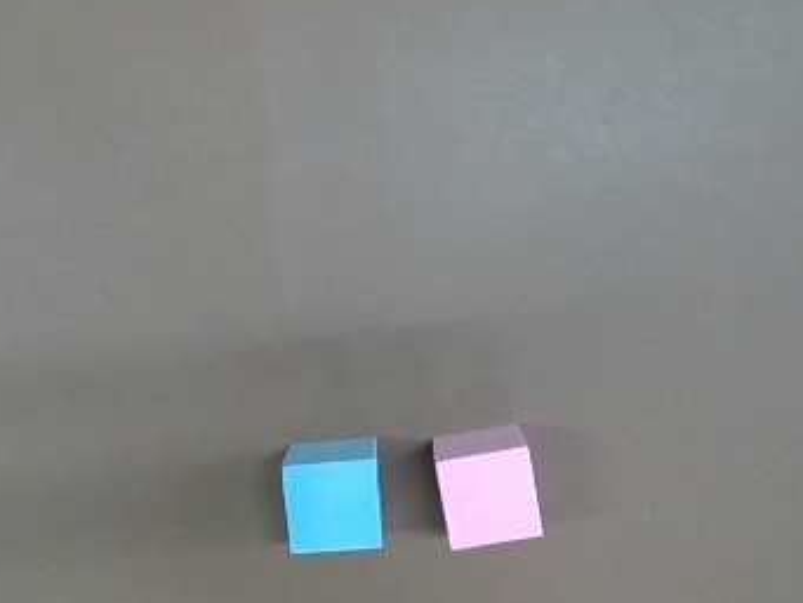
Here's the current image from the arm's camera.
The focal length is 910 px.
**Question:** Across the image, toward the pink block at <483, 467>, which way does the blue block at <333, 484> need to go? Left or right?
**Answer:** right

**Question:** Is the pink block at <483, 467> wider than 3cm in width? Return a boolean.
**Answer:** true

